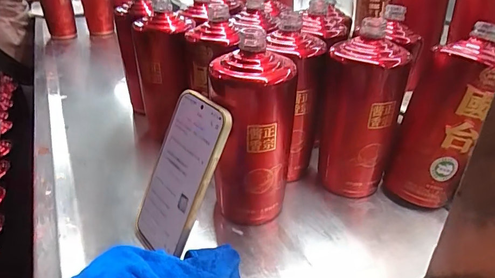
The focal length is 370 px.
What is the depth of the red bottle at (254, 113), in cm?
37.5
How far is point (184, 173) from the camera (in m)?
0.348
